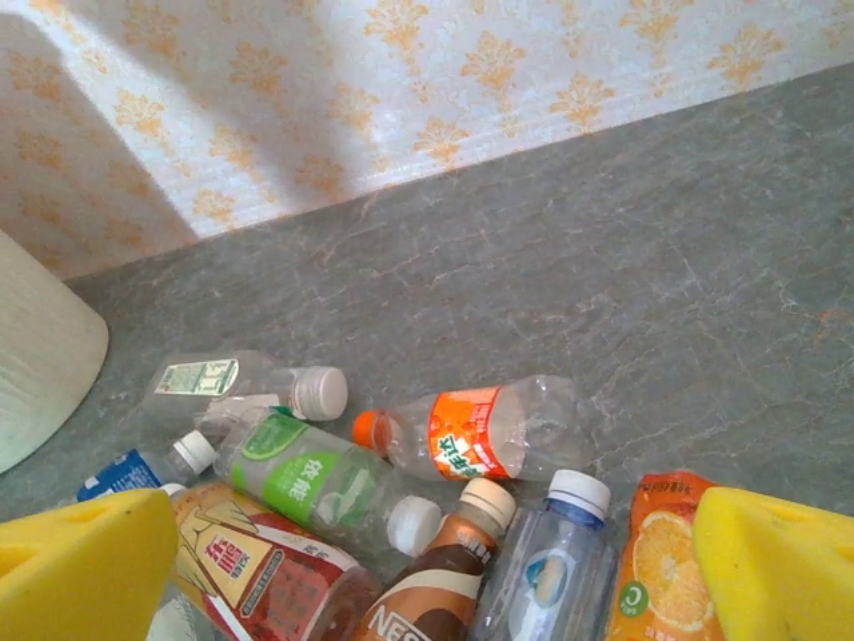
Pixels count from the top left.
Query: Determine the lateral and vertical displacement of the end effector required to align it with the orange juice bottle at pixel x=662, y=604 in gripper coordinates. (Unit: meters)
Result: Move the gripper 0.097 meters to the right and 0.133 meters down.
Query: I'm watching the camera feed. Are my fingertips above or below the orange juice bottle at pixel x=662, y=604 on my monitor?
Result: The fingertips appear above the orange juice bottle at pixel x=662, y=604 in the image.
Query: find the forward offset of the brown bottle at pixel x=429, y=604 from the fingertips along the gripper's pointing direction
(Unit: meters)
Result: 0.101 meters along the approach axis.
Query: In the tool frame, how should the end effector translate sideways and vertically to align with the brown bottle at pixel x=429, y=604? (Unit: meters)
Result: To center the brown bottle at pixel x=429, y=604 on the tool axis, the gripper moves 0.002 meters to the left and 0.170 meters down.
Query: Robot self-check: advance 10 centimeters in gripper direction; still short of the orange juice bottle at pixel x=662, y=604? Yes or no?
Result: No
